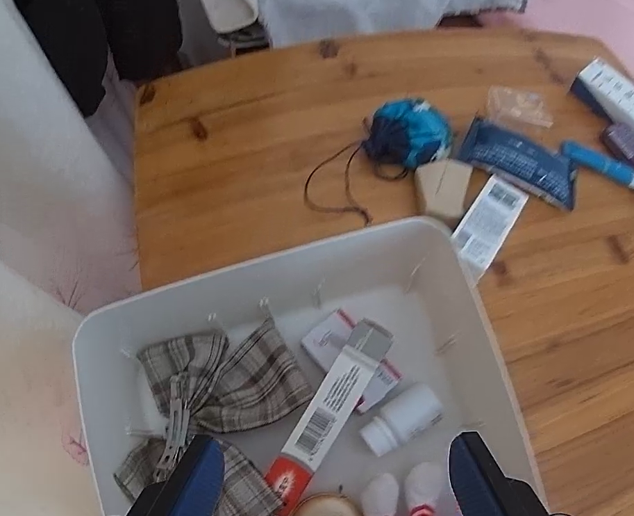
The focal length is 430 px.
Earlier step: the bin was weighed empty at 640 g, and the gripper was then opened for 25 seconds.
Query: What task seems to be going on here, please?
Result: Sorting small items with a bin
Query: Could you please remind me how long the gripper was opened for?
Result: 25 seconds
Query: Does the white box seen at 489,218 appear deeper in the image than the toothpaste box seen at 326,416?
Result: Yep.
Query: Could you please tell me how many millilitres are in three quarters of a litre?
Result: 750 millilitres
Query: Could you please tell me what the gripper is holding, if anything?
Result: The gripper doesn't appear to be holding anything.
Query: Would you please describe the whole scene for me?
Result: A white plastic bin sits on a wooden table and holds a plaid fabric bow, small boxes, a white bottle and a few other items. More small things lie on the table beyond it, including a blue drawstring pouch, a beige block and a dark blue packet. Two dark gripper fingers show at the bottom edge.
